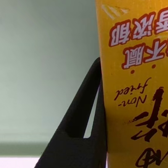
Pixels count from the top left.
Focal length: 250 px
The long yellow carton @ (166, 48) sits 8.0cm from the camera.
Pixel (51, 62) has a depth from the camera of 20.7cm.
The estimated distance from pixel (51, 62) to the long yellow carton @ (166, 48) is 13.7cm.
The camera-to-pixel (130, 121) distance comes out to 9.6cm.
